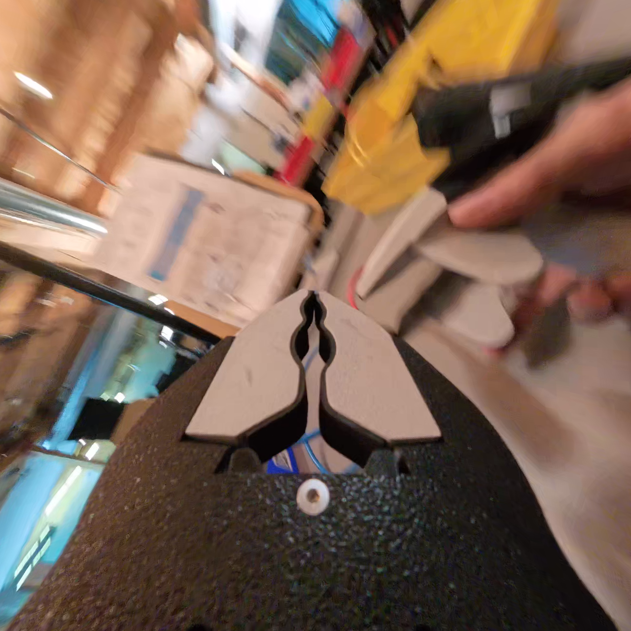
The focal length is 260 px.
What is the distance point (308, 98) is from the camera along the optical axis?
7.021 ft

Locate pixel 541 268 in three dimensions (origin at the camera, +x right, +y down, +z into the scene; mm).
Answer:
(86, -18, 101)

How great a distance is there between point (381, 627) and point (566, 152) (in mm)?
159

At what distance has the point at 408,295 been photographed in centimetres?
29.6

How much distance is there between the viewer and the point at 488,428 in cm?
6.5

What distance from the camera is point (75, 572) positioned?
0.043m

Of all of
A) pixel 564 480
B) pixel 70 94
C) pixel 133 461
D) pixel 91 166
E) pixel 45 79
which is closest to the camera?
pixel 133 461

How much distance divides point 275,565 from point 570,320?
224mm

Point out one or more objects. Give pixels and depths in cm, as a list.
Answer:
- yellow bin (392, 153): 33.3 cm
- paper stand (204, 232): 55.9 cm

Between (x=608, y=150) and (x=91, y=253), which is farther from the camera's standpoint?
(x=91, y=253)

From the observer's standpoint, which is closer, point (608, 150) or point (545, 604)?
point (545, 604)

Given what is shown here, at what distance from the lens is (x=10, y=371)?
448.9 centimetres

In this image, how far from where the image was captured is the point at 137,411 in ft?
5.516

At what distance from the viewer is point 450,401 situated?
0.235ft

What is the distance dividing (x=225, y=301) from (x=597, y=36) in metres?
0.582

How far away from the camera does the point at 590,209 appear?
18.7 cm

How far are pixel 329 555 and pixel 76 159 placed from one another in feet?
16.388

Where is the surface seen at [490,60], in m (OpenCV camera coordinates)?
(0.242, -0.353, 0.366)
